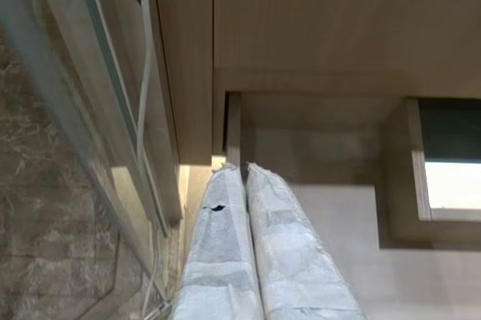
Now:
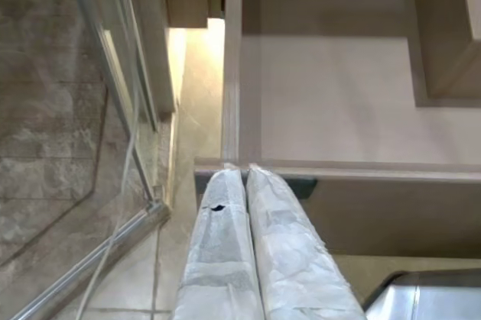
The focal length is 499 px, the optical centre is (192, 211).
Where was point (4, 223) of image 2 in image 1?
[38, 316]
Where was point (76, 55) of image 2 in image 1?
[96, 161]
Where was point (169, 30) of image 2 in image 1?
[180, 167]
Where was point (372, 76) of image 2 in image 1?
[345, 220]
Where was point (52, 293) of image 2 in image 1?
out of view
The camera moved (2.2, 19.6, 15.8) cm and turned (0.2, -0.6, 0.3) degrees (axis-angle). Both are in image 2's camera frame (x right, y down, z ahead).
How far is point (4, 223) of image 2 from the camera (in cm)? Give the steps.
In image 1: (38, 316)
Lens distortion: small
Without the rotation = (38, 316) rotated by (-0.2, 0.6, -0.3) degrees = (44, 318)
Shift in y = 318 − 223 = 95 px
Pixels from centre = 318 − 211 = 107 px
Depth = (focal length × move down − pixels from centre × move ahead) ÷ shift = (499 × 19.6 − 107 × 15.8) ÷ 95 = (9780.4 − 1690.6) ÷ 95 = 8089.8 ÷ 95 = 85.2 cm
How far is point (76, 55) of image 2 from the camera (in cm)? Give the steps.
In image 1: (96, 161)
Lens distortion: small
Without the rotation = (96, 161) rotated by (-0.2, 0.6, -0.3) degrees = (101, 163)
Shift in y = 163 − 55 = 108 px
Pixels from centre = 163 − 211 = -48 px
Depth = (focal length × move down − pixels from centre × move ahead) ÷ shift = (499 × 19.6 − (-48) × 15.8) ÷ 108 = (9780.4 − (-758.4)) ÷ 108 = 10538.8 ÷ 108 = 97.6 cm
